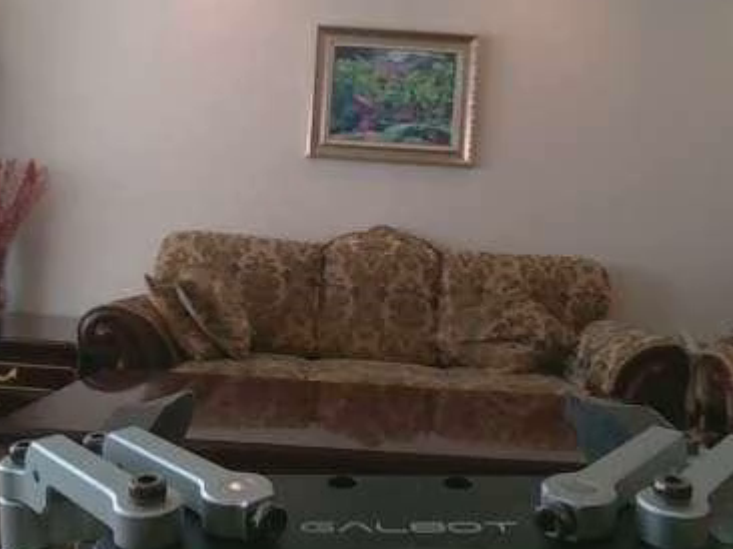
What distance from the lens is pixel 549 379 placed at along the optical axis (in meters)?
3.043

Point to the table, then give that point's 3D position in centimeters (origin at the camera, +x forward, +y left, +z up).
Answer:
(315, 425), at (184.6, 12.0, -35.1)

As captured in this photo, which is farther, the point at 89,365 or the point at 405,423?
the point at 89,365

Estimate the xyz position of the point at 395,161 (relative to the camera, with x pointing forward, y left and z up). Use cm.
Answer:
(362.0, -13.3, 52.7)

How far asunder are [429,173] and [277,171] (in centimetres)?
70.7

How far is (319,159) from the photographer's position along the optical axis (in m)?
3.622

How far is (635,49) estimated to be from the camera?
3.620 metres

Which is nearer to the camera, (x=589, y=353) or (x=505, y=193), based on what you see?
(x=589, y=353)

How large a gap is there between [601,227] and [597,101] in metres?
0.588

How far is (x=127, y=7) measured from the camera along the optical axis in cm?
358.2

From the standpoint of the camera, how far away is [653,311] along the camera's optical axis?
365.3cm

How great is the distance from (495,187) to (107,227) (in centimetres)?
181.9

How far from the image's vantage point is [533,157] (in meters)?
3.632

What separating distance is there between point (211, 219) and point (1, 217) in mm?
938

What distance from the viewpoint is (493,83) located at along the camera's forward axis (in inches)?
142.46

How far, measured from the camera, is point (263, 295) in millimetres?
3305

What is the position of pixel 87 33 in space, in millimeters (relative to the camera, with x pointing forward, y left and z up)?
(3582, 1318, 1139)

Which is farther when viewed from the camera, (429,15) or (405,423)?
(429,15)
